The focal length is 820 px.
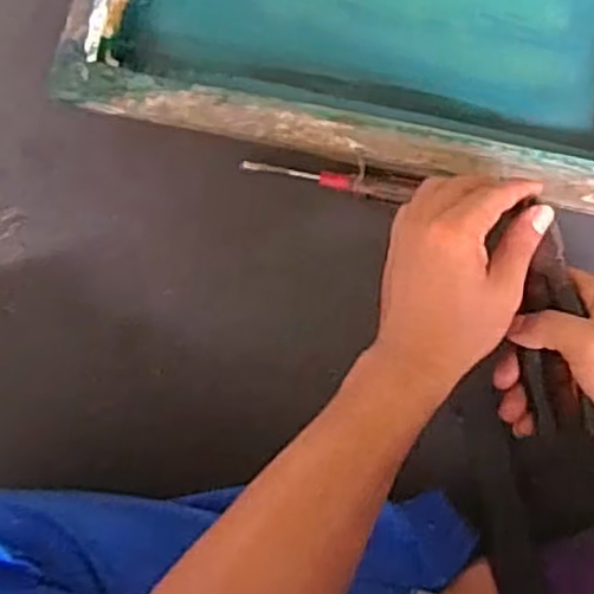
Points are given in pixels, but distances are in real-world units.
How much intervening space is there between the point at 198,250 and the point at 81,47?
0.176 meters

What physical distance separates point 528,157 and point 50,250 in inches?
14.55

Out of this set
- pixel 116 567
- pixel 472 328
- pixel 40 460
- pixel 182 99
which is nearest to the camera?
pixel 472 328

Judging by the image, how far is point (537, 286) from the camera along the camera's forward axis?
1.669 feet

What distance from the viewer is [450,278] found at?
466mm

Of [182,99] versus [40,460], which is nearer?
[182,99]

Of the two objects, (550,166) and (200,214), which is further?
(200,214)

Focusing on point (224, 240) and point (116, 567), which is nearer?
point (116, 567)

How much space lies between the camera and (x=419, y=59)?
59.5cm

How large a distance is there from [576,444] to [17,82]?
1.653 feet

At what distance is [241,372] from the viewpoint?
64.6 centimetres

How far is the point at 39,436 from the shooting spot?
668 mm

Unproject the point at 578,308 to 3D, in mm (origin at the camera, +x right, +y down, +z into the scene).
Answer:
(172, 8, 491)

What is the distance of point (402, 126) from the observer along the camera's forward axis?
1.871 feet

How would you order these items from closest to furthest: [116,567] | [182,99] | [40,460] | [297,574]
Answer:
[297,574], [116,567], [182,99], [40,460]

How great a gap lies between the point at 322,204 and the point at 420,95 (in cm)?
11.1

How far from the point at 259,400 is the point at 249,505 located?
208 mm

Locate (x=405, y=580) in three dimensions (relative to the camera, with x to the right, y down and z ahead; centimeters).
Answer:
(7.2, 18.0, 55.8)

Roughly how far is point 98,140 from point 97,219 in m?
0.061

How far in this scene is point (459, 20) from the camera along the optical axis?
583mm

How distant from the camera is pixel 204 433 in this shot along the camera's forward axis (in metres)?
0.650

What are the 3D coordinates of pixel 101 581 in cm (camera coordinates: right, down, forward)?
(-11.2, 16.4, 54.1)

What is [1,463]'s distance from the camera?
2.190ft
